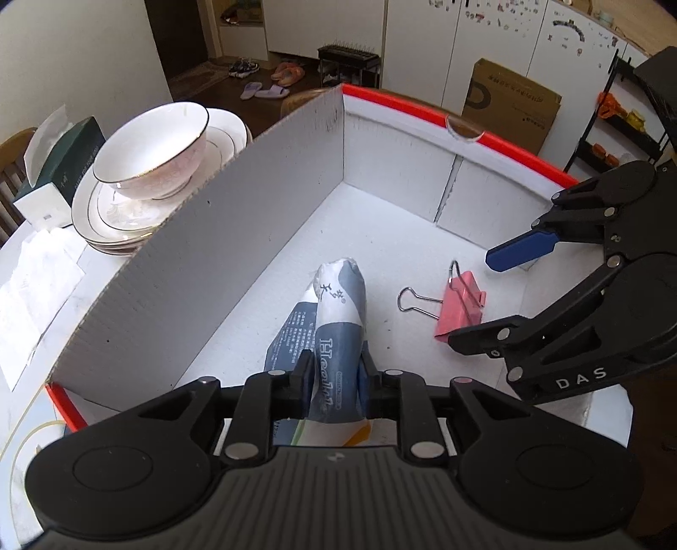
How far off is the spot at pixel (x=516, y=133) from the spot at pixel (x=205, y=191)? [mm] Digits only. 1602
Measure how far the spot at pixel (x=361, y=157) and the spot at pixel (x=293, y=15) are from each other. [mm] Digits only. 2166
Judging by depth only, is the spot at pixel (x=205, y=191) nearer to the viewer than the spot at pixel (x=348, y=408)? Nope.
